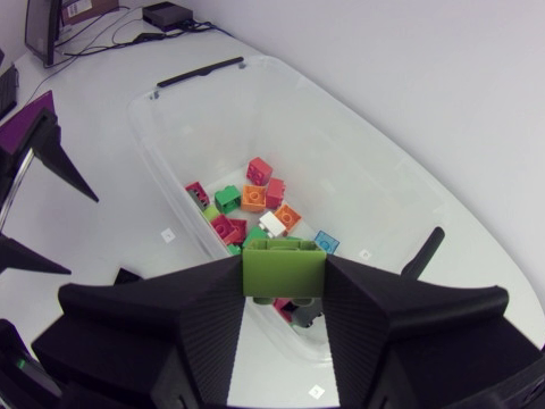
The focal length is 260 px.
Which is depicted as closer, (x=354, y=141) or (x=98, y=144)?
(x=354, y=141)

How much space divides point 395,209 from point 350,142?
0.08 meters

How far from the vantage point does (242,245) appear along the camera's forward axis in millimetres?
309

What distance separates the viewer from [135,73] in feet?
1.74

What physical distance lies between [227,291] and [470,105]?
49.1cm

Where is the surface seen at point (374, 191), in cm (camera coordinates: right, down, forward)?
(10.6, -1.3, 25.5)

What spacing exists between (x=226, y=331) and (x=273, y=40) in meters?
0.70

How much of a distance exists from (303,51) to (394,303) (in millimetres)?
639

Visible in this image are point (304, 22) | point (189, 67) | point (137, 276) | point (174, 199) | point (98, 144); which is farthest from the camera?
point (189, 67)

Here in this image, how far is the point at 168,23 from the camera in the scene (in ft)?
2.15

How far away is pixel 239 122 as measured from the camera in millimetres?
332

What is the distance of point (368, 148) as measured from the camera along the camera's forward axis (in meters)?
0.24

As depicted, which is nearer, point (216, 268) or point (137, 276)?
point (216, 268)

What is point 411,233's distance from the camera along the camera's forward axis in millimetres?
232

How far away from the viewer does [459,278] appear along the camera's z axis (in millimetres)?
349

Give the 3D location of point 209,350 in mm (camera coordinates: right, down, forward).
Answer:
(-18, 42, 64)

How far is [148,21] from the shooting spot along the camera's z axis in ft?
2.37
